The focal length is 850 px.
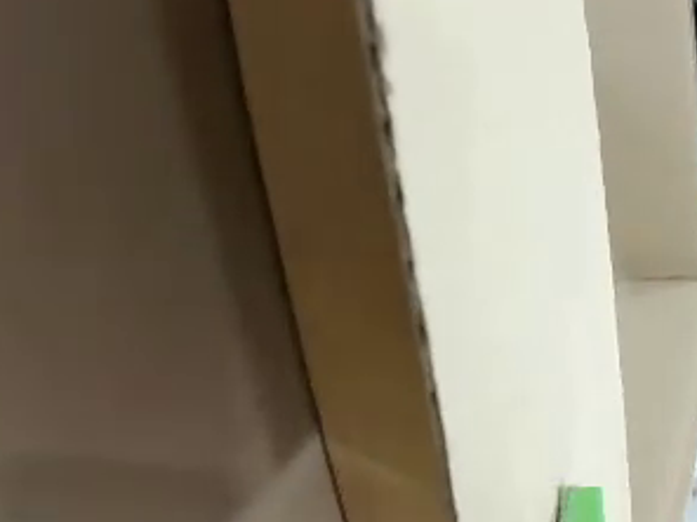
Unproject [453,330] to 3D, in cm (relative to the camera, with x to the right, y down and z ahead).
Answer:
(1.2, 0.8, 10.1)

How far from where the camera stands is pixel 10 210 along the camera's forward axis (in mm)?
161

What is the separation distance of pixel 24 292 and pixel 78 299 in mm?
15

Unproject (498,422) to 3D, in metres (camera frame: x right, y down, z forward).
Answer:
(0.020, 0.022, 0.114)

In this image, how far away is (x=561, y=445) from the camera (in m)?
0.147

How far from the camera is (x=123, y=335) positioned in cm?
18.8

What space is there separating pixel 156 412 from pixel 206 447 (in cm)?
2.1

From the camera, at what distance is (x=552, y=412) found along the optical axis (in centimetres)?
14.2

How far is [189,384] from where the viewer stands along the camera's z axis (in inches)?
8.19

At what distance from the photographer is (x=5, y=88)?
15.9cm

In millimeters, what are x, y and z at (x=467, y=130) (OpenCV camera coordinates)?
(15, -17, 108)

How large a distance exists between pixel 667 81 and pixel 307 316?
0.861 ft

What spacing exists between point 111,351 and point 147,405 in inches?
0.68

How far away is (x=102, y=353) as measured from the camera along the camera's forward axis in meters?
0.182

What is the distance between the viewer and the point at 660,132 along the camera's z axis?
415 mm

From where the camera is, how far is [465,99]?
0.350ft
